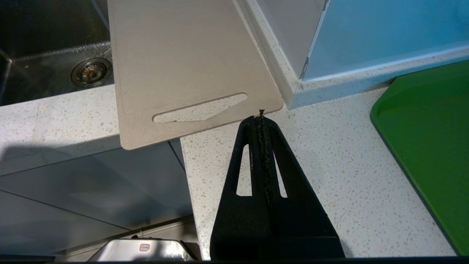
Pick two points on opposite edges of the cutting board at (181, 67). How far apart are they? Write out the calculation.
Real size ≈ 25.1 cm
Endpoints: (114, 75), (261, 59)
Size in the image = √((261 - 114)² + (75 - 59)²) = 148 px
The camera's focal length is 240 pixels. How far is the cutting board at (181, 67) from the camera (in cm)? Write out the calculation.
Distance from the camera = focal length × real size / size in the image = 240 × 25.1 / 148 = 40.7 cm
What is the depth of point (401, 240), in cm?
27.3
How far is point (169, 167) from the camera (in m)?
0.50
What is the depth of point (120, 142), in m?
0.34
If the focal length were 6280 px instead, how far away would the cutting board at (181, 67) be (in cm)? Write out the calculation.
Distance from the camera = focal length × real size / size in the image = 6280 × 25.1 / 148 = 1065.1 cm
